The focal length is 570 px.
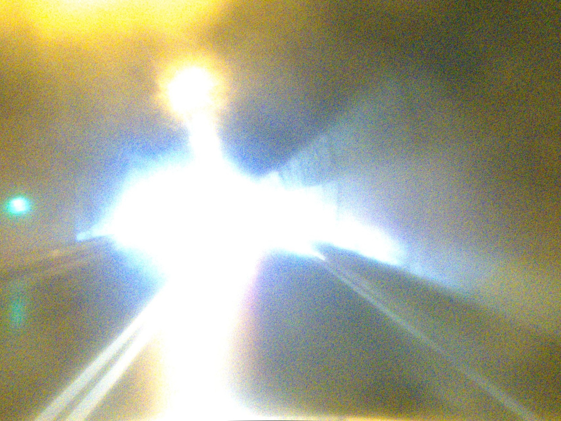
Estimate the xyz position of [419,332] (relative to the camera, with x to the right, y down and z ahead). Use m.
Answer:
(1.77, 1.48, 7.26)

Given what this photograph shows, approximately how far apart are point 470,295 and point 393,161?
6.06 metres

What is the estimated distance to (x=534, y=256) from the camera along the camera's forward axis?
295 inches

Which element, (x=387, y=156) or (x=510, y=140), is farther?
(x=387, y=156)

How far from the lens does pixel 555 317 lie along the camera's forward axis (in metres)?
6.78

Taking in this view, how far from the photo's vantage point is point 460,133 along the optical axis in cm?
1024

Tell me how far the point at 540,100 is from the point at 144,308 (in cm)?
596

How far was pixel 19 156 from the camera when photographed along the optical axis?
645 inches

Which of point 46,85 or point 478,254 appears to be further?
point 46,85

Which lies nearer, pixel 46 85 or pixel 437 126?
pixel 437 126

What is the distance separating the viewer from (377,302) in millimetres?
9457

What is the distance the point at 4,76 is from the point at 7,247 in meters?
4.51

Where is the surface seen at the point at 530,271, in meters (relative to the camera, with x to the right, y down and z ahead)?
(3.30, 0.76, 7.53)

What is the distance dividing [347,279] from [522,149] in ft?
17.7

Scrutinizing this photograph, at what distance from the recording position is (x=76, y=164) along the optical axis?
21.8 meters

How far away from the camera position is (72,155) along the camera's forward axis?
69.5ft

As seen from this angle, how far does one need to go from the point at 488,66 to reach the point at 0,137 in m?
12.0

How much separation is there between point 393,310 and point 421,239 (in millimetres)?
3743

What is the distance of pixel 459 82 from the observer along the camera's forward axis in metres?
10.0

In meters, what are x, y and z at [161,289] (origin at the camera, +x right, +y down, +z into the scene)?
(-2.14, 1.34, 10.12)

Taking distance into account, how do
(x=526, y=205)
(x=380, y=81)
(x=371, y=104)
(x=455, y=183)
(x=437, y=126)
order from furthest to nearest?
(x=371, y=104) > (x=380, y=81) > (x=437, y=126) > (x=455, y=183) > (x=526, y=205)

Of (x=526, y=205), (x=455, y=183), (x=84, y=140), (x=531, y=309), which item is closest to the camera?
(x=531, y=309)

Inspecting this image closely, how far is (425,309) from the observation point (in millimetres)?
8012
